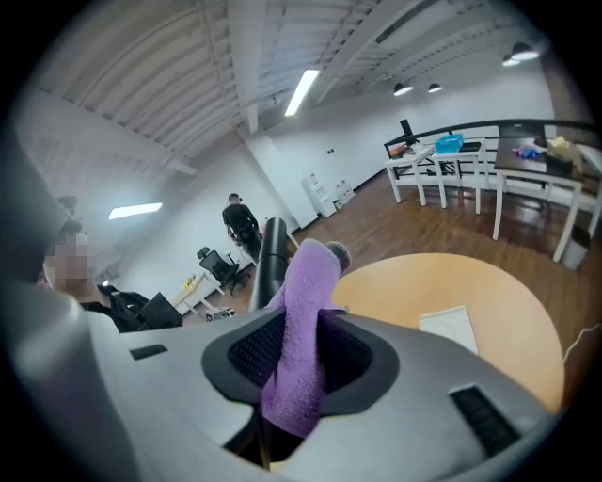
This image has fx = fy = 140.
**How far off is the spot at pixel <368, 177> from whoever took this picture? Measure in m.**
3.928

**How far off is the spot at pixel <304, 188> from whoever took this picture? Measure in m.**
3.482

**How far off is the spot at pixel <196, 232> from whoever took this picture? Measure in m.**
2.964

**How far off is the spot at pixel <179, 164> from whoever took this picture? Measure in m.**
1.906

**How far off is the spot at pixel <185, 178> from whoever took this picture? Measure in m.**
2.609

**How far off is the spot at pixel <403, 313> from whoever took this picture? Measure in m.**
0.386

